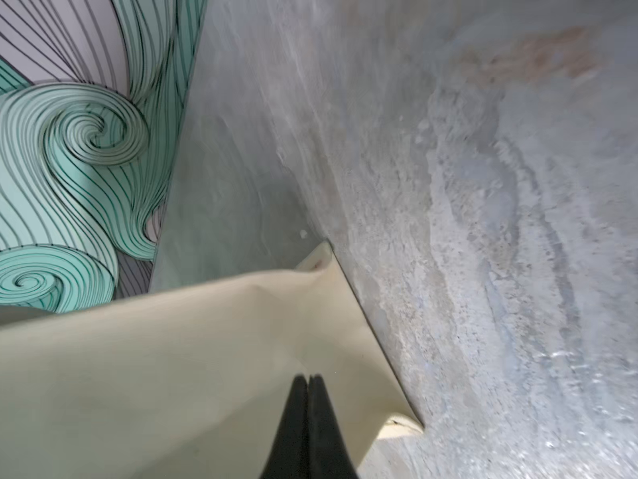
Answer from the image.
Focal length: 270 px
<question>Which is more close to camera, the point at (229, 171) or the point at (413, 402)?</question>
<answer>The point at (413, 402)</answer>
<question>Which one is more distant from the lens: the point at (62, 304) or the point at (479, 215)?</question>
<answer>The point at (62, 304)</answer>
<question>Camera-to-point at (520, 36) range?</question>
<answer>129 mm</answer>
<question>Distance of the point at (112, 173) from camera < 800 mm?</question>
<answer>Yes</answer>
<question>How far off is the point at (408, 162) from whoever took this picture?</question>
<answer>169 mm</answer>
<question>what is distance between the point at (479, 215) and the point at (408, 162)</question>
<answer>49 mm</answer>
